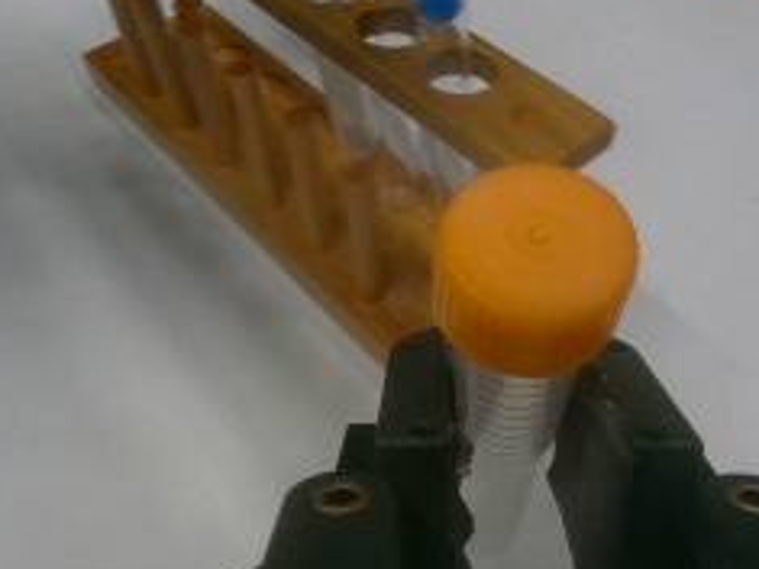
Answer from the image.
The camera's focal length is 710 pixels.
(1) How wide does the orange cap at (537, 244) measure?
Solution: 1.7 centimeters
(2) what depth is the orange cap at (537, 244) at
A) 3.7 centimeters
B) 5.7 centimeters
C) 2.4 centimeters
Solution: B
